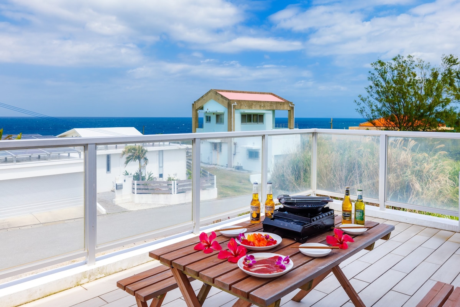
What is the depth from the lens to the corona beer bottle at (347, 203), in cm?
206.4
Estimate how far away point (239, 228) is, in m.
1.863
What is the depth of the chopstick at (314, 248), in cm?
158.4
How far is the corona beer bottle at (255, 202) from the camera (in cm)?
204.5
